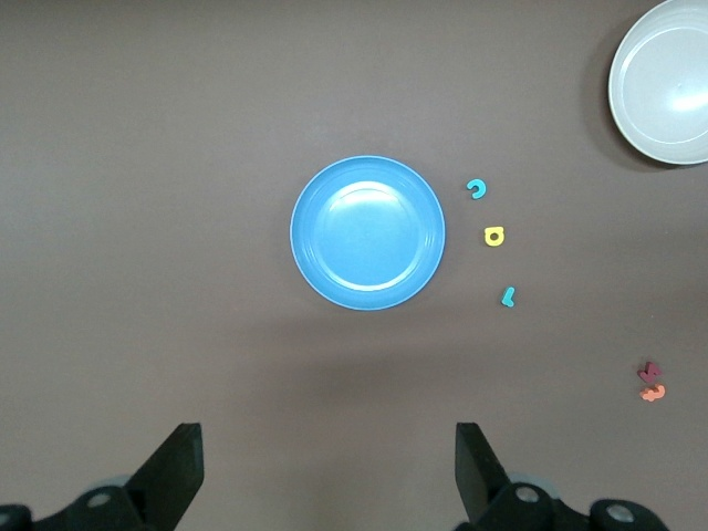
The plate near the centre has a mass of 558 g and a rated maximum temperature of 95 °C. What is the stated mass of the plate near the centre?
558 g
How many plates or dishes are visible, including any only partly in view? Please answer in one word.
Two
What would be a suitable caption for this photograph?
Two plates and several small colourful pieces rest on a plain surface before a pair of dark gripper fingers.
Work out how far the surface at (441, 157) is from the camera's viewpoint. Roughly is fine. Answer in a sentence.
I'd estimate 0.56 metres.
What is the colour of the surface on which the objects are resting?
The surface is a greyish brown.
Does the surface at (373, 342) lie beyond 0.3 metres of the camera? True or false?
true
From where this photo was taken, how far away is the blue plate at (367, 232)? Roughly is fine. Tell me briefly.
Looks like 0.56 metres.
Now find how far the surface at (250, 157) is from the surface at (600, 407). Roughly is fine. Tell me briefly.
Around 0.59 metres.
